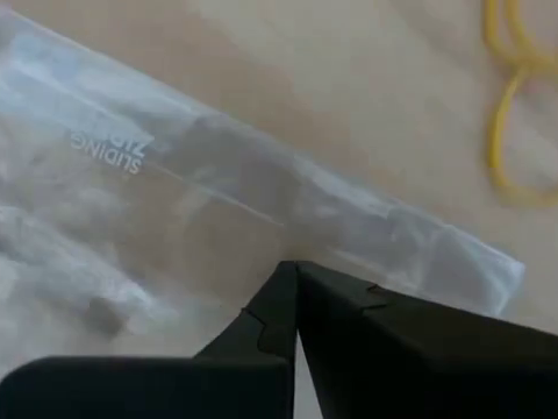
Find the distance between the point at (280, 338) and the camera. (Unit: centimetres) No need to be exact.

I'd say 6 centimetres.

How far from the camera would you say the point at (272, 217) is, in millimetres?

95 millimetres or so.

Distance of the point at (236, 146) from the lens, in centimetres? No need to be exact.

About 9 centimetres.

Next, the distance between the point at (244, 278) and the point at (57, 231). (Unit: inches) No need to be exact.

I'd say 2 inches.

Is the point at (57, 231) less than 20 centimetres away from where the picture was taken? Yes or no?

yes

